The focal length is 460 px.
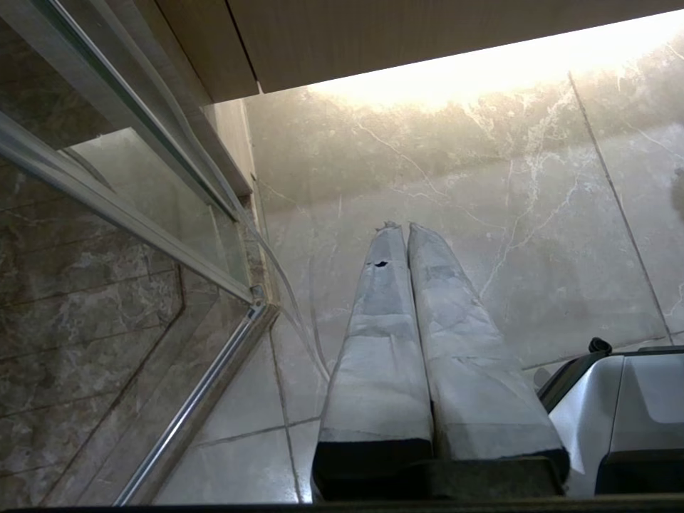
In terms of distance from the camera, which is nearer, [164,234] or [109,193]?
[109,193]

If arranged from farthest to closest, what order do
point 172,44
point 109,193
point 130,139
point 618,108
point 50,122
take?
1. point 618,108
2. point 172,44
3. point 130,139
4. point 109,193
5. point 50,122

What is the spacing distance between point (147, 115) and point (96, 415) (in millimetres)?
447

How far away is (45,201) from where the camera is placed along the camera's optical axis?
74.1 cm

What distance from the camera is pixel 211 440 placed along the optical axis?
2.140 feet

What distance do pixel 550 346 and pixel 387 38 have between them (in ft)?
1.591

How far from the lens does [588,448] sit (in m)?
0.407

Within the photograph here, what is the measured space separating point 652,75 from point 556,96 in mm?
177

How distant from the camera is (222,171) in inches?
24.16

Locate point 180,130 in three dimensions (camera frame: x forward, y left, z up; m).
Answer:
(0.503, 0.173, 0.134)

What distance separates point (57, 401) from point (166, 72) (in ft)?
1.613

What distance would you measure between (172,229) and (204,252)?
7.9 cm

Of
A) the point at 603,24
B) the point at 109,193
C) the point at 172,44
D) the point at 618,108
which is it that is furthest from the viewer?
the point at 618,108

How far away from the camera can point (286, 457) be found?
0.643 m

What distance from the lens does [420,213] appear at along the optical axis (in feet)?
2.246

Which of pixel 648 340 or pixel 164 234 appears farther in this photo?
pixel 648 340

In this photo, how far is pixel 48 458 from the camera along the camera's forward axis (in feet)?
2.076

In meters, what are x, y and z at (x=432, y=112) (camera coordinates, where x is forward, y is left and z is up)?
(0.776, -0.155, 0.244)

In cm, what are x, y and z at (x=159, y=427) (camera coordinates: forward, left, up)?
(63.1, 24.8, -23.5)

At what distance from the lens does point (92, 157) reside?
11.92 inches

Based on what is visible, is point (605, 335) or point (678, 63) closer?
point (605, 335)

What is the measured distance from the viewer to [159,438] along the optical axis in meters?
0.626

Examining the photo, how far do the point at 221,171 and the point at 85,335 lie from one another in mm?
317
